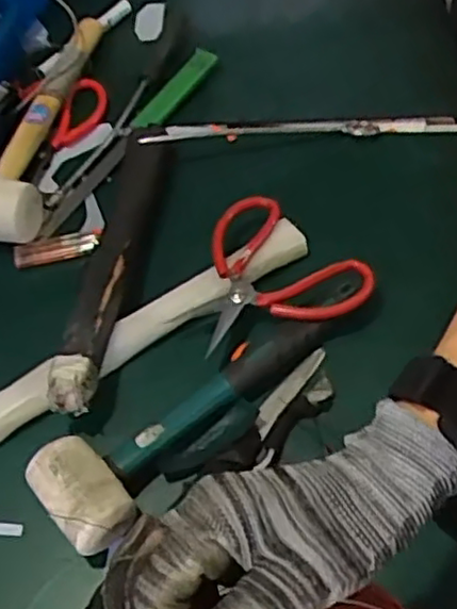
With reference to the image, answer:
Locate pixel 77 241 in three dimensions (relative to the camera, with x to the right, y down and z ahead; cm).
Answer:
(-12.7, -5.3, 61.2)

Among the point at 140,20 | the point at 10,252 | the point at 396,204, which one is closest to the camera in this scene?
the point at 10,252

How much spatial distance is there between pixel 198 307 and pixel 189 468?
12.8cm

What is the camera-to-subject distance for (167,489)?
503 mm

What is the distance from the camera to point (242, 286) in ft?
1.847

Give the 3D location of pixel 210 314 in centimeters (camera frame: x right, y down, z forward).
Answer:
(-1.4, 0.8, 56.0)

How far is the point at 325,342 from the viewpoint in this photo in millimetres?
555

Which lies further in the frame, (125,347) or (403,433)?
(125,347)

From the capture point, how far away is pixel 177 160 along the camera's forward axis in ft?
2.139

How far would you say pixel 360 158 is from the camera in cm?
67.0

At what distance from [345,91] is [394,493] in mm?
622

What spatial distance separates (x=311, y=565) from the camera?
272mm

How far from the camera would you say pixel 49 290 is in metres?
0.641

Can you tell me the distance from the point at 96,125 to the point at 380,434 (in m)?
0.521

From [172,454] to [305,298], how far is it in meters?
0.157

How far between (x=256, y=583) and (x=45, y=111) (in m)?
0.529

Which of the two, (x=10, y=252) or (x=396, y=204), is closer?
(x=10, y=252)

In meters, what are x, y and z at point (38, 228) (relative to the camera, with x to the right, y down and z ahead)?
(-0.177, -0.071, 0.678)

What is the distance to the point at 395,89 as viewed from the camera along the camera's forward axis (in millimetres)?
838

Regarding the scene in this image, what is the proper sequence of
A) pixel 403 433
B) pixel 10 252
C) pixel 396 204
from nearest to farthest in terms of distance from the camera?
pixel 403 433 < pixel 10 252 < pixel 396 204

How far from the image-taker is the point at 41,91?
710mm

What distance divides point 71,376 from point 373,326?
232mm

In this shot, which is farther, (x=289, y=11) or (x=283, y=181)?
(x=289, y=11)
